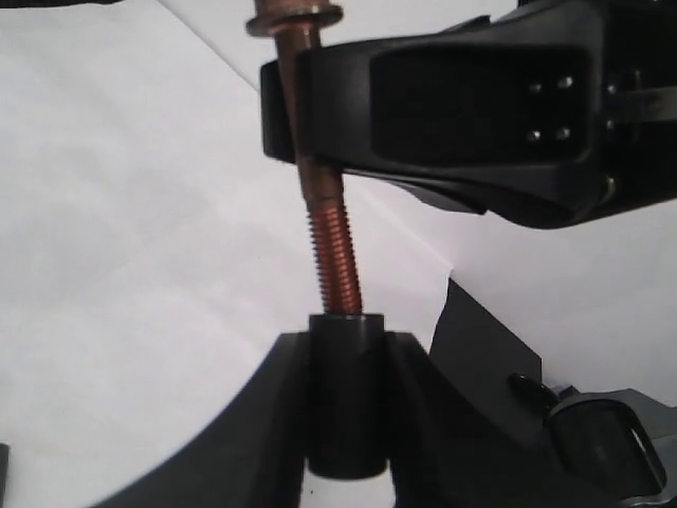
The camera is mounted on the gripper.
does the camera sit more than 0.048 m from the black sleeve at column 344, row 414
True or false?

True.

Could you estimate how far the spot at pixel column 291, row 285 is from the camera, in meters? Number only.

0.553

is the spot at pixel column 89, row 200 closer than 0.3 m to the camera
True or false?

False.

What's the distance from my viewpoint to the copper bolt at column 323, row 202, in meters? Number only.

0.115

